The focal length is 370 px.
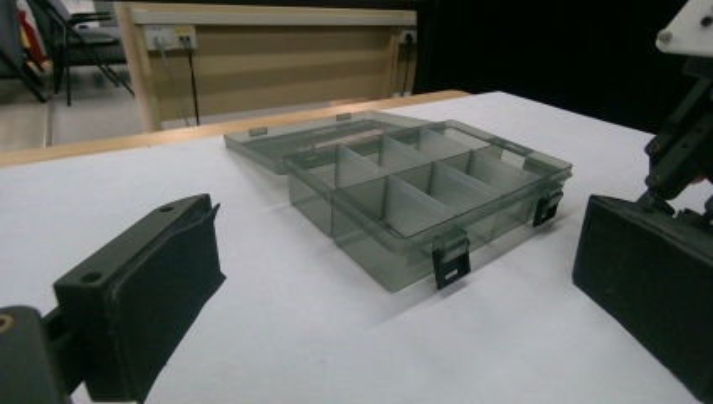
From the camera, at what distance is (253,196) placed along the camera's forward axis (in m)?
0.30

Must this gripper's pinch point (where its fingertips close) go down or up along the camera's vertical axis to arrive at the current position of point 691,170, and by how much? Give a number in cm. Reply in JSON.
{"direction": "up", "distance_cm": 2.0}

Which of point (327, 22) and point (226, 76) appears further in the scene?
point (327, 22)

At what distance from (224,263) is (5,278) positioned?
0.12m

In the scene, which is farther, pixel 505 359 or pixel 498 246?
pixel 498 246

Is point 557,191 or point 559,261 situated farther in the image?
point 557,191

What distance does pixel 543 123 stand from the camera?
20.52 inches

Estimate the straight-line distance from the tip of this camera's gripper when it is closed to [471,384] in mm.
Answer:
108

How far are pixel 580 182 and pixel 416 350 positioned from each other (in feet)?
0.93

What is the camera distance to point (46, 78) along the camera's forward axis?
2793 millimetres

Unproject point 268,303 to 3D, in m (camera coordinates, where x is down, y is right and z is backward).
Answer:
(0.057, -0.049, -0.204)

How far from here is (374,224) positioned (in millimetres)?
205

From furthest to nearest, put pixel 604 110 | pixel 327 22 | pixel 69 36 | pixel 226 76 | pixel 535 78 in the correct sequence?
pixel 69 36 > pixel 327 22 > pixel 226 76 > pixel 535 78 > pixel 604 110

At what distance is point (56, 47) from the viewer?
248.2 cm

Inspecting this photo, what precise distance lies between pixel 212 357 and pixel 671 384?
8.64 inches

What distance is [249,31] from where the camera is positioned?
1471 millimetres

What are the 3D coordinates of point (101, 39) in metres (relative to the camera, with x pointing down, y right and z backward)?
(-1.112, -1.743, -2.473)

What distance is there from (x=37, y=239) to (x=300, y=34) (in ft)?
5.06

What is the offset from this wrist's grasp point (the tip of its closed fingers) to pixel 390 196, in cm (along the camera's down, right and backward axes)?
(-0.6, 1.4, -14.7)

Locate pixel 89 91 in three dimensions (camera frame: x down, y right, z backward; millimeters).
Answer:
(-850, -2053, -2784)

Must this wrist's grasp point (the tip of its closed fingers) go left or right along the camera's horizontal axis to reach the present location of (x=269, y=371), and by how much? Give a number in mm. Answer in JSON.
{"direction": "left", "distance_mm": 50}

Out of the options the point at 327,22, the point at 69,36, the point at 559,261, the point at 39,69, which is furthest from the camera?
the point at 39,69

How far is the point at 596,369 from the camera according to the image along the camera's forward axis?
17.9 cm

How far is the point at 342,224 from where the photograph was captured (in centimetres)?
24.1

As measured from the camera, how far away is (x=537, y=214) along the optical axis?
0.28 meters

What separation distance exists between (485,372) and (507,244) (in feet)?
0.38

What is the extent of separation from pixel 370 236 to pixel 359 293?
3.7 centimetres
